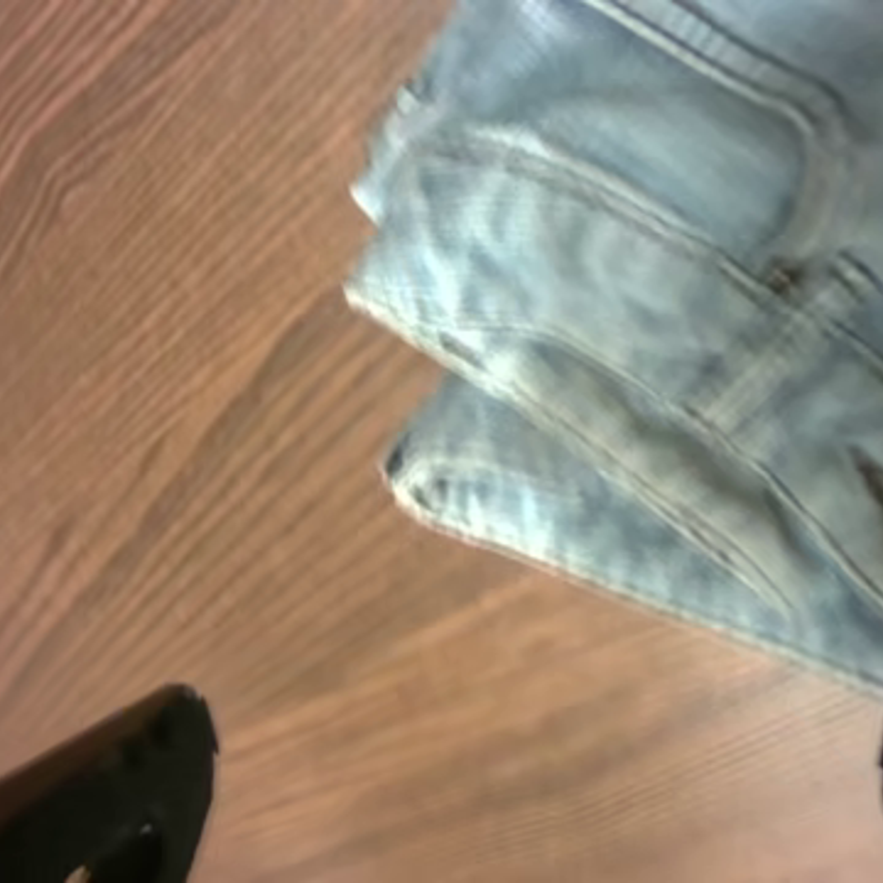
<question>distance from fingertips to the denim located at (x=857, y=273)? [cm]</question>
<answer>approximately 17.1 cm</answer>
